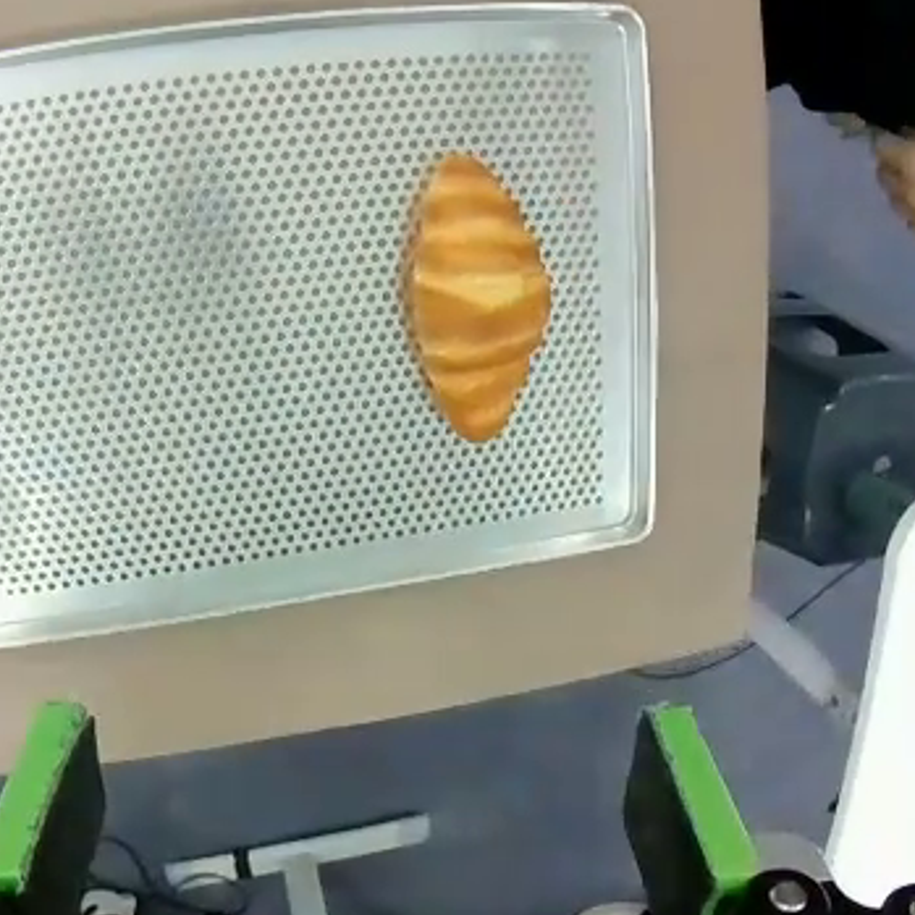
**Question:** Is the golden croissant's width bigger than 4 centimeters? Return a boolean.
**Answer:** true

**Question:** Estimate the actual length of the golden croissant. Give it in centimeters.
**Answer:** 14.2

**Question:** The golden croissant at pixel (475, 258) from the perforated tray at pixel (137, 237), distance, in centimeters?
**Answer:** 16.5

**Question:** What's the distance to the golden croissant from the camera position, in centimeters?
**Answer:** 44.2

